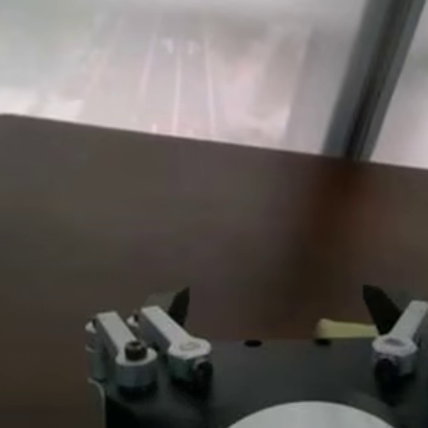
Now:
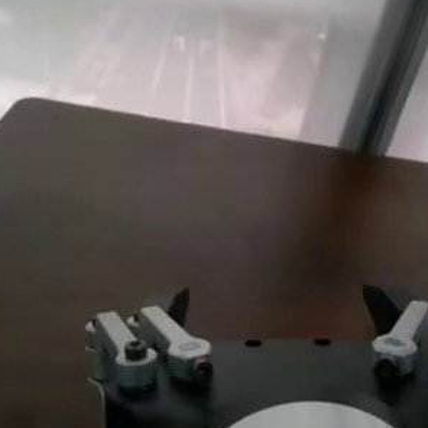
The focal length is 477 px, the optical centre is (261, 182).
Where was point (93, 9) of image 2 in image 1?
[75, 17]
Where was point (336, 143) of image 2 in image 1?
[320, 148]
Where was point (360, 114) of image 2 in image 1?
[347, 117]
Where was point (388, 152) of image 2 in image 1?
[373, 155]
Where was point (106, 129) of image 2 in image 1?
[88, 139]
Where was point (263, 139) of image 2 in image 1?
[248, 145]
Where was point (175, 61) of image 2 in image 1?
[160, 67]
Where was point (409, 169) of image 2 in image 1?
[395, 173]
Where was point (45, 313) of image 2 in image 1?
[20, 330]
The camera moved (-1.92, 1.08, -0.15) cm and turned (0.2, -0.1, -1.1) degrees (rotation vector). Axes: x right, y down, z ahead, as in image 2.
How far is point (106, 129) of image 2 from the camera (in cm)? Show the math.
Match in image 1: (88, 139)
Lens distortion: small
With the camera's turn undone = (88, 139) rotated by (-0.2, 0.1, 1.1) degrees = (90, 137)
Disparity in x = 90 − 106 = -16 px
Pixels from centre = 90 − 261 = -171 px
Depth = (focal length × move right − pixels from centre × move ahead) / disparity = (477 × (-1.92) − (-171) × (-0.15)) / (-16) = (-915.84 − 25.65) / (-16) = -941.49 / (-16) = 58.8 cm
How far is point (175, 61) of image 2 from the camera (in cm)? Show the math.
Match in image 1: (160, 67)
Lens distortion: small
With the camera's turn undone = (160, 67) rotated by (-0.2, 0.1, 1.1) degrees = (163, 67)
Disparity in x = 163 − 175 = -12 px
Pixels from centre = 163 − 261 = -98 px
Depth = (focal length × move right − pixels from centre × move ahead) / disparity = (477 × (-1.92) − (-98) × (-0.15)) / (-12) = (-915.84 − 14.7) / (-12) = -930.54 / (-12) = 77.5 cm
